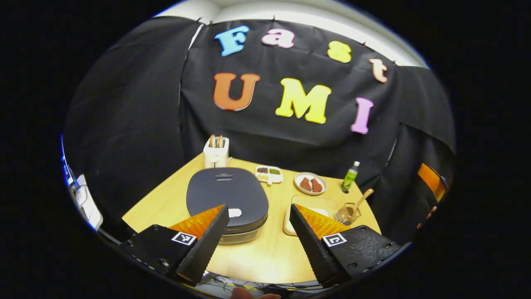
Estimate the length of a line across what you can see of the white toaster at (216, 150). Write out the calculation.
Actual span ≈ 11.8 cm
Edges: (202, 151), (228, 150)
Apparent span = √((228 - 202)² + (151 - 150)²) = 26 px
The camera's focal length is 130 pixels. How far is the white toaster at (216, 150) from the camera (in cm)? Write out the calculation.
Depth = focal length × actual span / apparent span = 130 × 11.8 / 26 = 59.0 cm
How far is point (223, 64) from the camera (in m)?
0.71
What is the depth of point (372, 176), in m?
0.70
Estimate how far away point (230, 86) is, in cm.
77.6
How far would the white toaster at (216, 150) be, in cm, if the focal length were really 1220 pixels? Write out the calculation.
Depth = focal length × actual span / apparent span = 1220 × 11.8 / 26 = 553.7 cm
